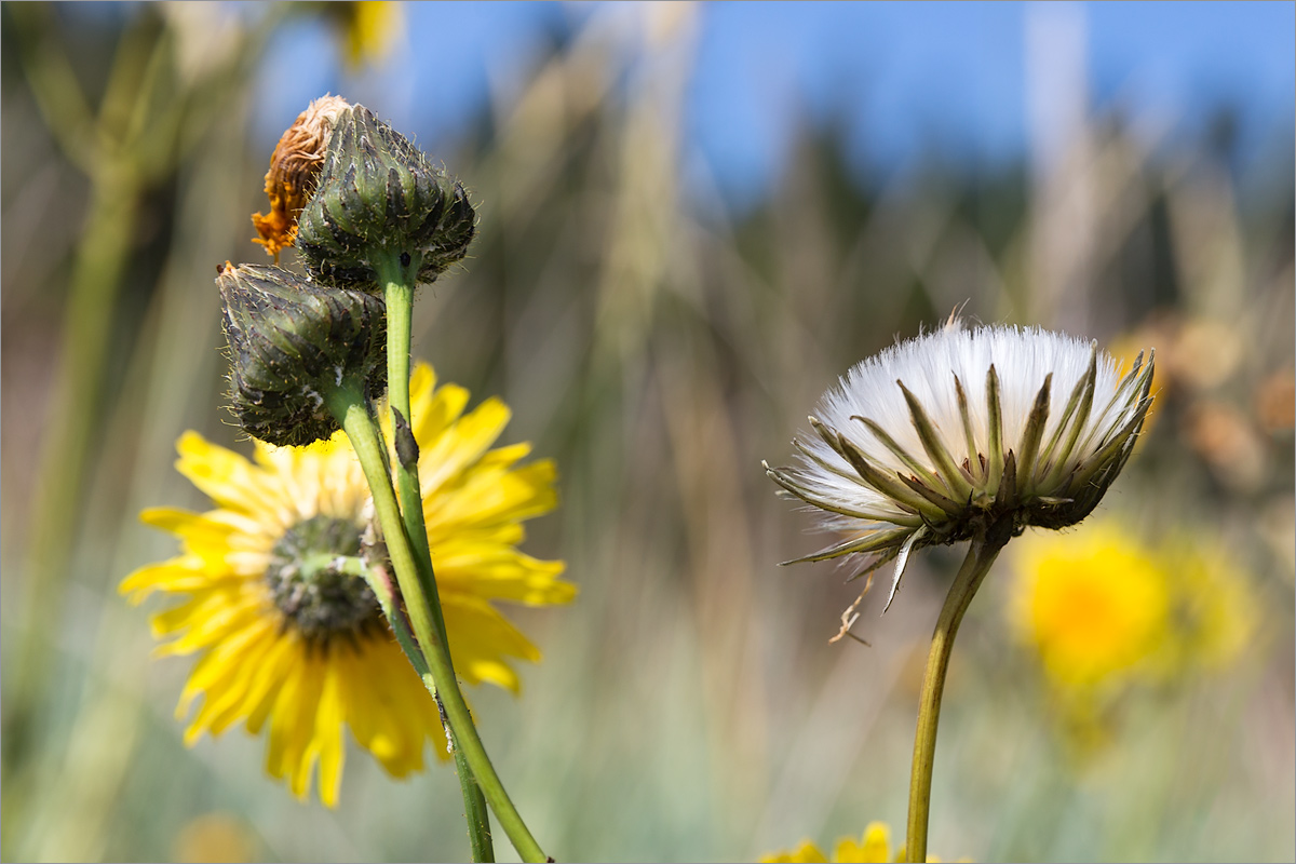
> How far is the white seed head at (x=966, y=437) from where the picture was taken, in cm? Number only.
12.0
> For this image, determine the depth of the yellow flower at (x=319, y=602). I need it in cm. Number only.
18.0
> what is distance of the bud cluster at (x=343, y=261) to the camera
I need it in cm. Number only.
13.0
